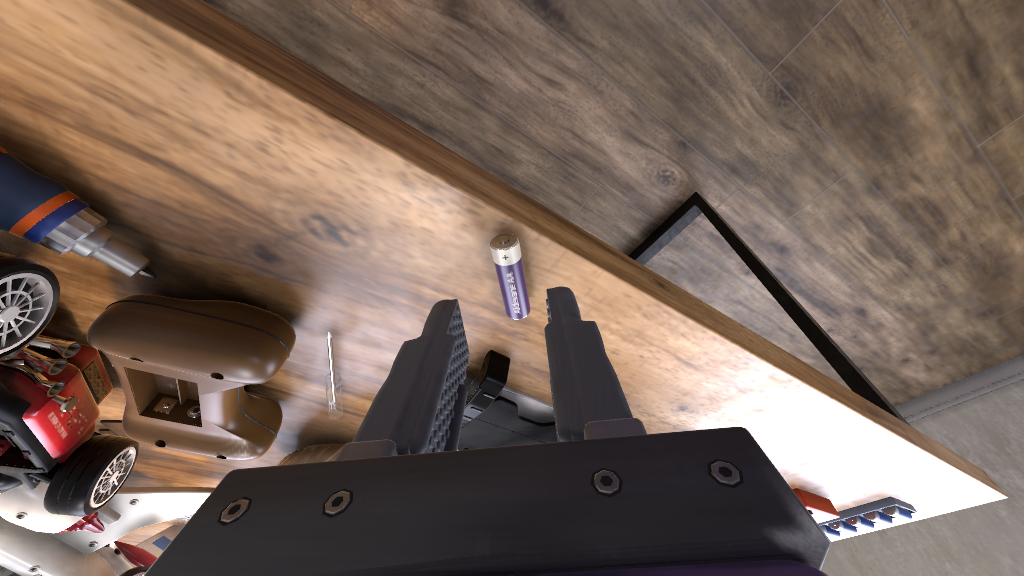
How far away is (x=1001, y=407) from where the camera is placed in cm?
152.1

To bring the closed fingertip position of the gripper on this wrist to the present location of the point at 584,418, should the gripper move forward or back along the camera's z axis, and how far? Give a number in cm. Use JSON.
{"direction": "back", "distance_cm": 7.3}

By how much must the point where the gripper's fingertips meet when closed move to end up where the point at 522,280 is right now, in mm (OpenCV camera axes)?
(8, -18, 33)

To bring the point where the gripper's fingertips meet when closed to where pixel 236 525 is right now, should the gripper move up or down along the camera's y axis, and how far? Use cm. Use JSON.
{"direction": "down", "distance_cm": 2.3}

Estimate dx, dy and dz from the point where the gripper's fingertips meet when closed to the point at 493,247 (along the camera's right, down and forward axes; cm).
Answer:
(-0.6, -3.4, 1.9)

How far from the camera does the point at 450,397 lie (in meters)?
0.12

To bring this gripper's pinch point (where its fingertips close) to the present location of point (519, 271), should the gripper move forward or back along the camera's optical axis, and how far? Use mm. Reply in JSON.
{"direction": "forward", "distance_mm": 28}

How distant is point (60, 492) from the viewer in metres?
0.22

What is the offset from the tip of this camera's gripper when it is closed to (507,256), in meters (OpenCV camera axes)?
(0.000, -0.030, 0.019)

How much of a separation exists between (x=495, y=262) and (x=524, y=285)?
2.2 cm

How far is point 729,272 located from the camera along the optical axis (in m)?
1.18

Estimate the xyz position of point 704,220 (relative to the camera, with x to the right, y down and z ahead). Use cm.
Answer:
(56.1, -19.7, 104.8)

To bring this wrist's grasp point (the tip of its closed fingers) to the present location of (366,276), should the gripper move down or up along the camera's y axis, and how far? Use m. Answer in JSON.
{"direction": "up", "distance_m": 0.021}

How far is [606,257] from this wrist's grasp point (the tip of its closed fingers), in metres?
0.09

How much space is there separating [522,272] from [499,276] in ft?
0.04

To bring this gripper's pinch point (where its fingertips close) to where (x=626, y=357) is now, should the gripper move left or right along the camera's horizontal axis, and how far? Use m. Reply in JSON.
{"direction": "right", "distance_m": 0.081}

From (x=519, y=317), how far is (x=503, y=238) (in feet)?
0.16

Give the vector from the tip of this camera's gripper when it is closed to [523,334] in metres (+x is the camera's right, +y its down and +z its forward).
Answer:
(0.010, 0.015, 0.077)

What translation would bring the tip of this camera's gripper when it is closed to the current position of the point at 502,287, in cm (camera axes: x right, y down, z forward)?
(-0.3, -1.5, 3.5)

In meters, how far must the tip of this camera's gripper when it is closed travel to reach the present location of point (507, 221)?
0.05
